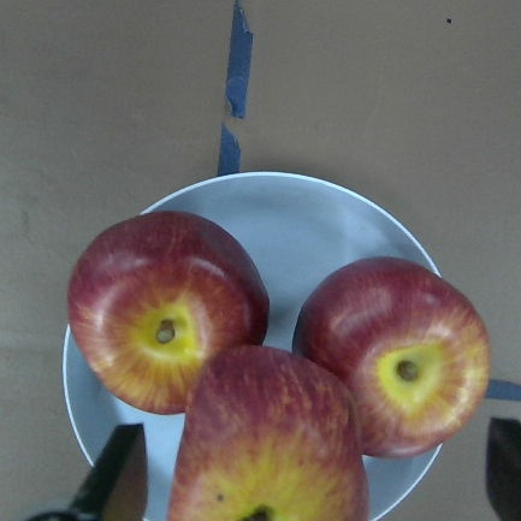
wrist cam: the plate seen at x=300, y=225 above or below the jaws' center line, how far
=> 2.1 inches up
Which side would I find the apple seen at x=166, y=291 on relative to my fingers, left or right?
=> left
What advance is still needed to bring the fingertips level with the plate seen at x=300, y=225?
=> 4.2 inches
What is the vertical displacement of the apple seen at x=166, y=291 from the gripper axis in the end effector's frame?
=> 1.4 inches up
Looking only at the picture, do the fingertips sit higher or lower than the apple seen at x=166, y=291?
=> lower
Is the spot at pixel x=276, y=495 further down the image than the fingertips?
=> yes
